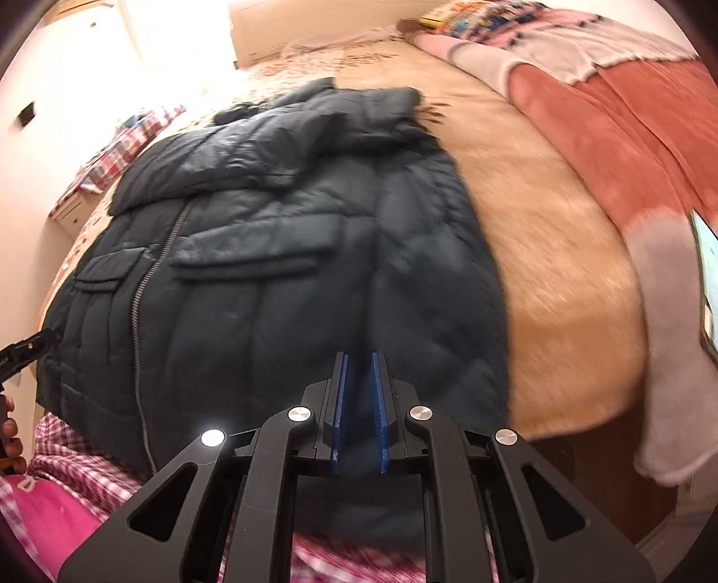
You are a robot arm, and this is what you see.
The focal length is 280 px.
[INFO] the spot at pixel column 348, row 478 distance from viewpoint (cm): 13.6
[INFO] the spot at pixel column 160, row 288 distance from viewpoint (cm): 19.9
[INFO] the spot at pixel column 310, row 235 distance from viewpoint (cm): 19.6
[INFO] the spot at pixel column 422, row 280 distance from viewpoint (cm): 17.2
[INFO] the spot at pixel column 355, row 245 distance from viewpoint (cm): 19.0
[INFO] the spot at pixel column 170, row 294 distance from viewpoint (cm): 19.4
